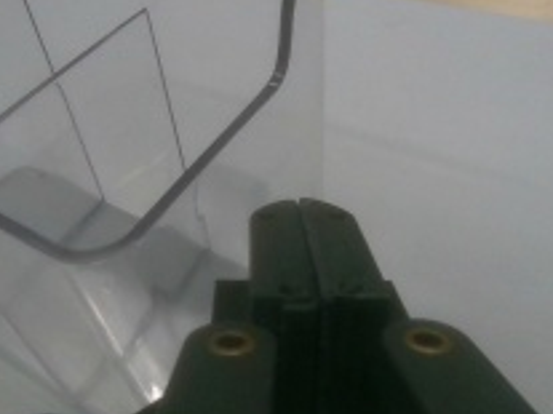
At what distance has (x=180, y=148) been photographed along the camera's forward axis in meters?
0.197

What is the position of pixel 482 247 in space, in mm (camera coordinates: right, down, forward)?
(61, 12, 176)

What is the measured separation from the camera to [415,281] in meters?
0.169

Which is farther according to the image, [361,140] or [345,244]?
[361,140]

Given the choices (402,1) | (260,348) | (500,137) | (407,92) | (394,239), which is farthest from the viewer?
(402,1)

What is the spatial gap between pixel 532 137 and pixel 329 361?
161mm

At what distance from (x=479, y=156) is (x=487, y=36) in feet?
0.255

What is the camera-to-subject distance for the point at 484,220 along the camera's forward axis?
0.603ft

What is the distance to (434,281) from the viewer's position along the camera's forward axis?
16.9cm

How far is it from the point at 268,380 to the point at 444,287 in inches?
4.59

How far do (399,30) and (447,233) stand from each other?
11.7 cm

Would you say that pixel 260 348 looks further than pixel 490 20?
No

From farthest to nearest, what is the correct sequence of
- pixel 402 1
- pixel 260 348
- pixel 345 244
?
pixel 402 1
pixel 345 244
pixel 260 348

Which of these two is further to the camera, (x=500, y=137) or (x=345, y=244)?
(x=500, y=137)

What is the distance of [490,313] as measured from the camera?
0.527 ft

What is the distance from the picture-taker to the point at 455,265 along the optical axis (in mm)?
172

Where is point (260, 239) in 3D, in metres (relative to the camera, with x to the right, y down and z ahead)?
(-0.003, 0.005, 0.093)

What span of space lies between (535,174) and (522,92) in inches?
1.78

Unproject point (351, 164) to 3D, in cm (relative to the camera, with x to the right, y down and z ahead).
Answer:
(2.6, -1.5, 20.4)

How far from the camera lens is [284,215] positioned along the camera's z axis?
101 mm

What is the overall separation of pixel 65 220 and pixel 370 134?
0.112 metres

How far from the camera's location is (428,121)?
0.217m

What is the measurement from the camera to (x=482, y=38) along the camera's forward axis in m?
0.251
